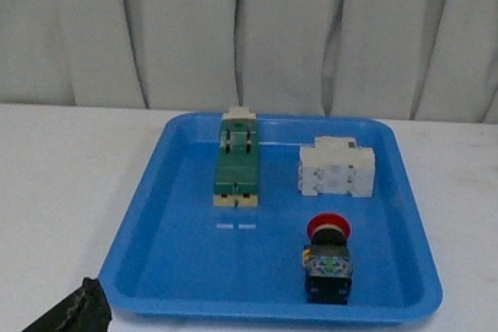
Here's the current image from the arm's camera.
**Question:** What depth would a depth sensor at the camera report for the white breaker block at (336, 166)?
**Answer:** roughly 58.8 cm

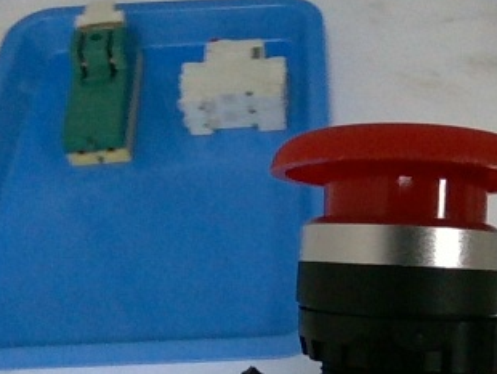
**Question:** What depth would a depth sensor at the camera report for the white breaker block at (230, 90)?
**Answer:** roughly 47.4 cm

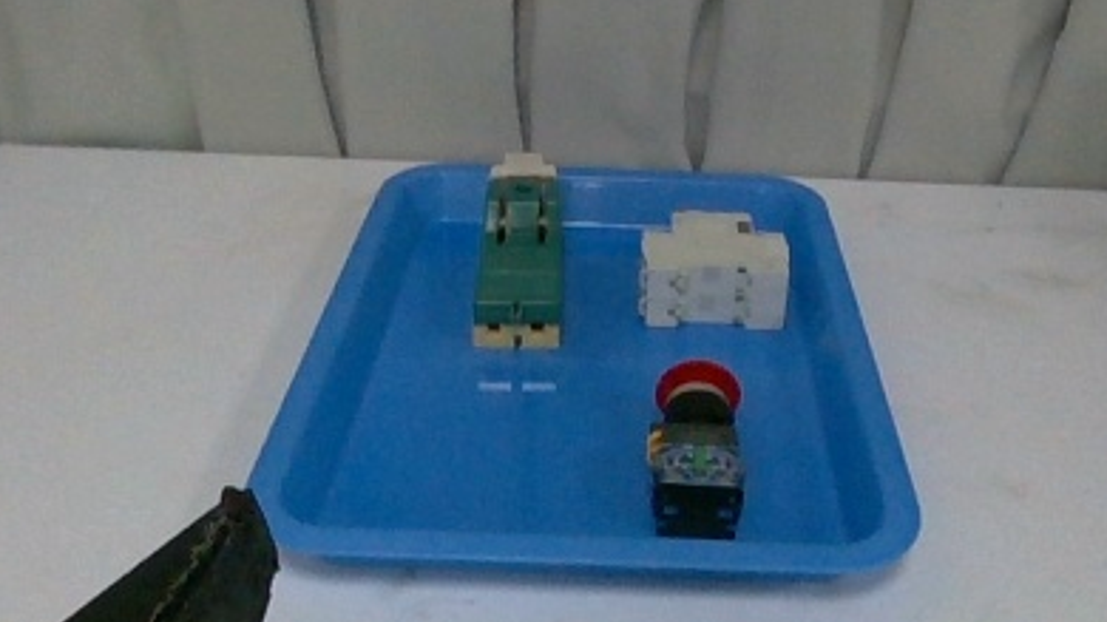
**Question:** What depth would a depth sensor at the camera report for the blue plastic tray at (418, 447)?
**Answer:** roughly 51.7 cm

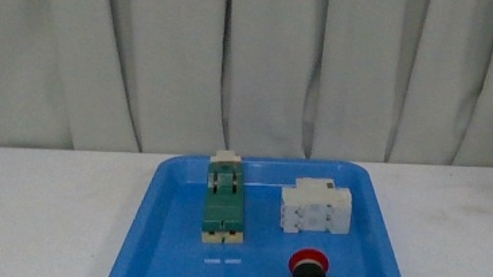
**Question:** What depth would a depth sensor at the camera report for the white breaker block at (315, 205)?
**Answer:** roughly 59.0 cm

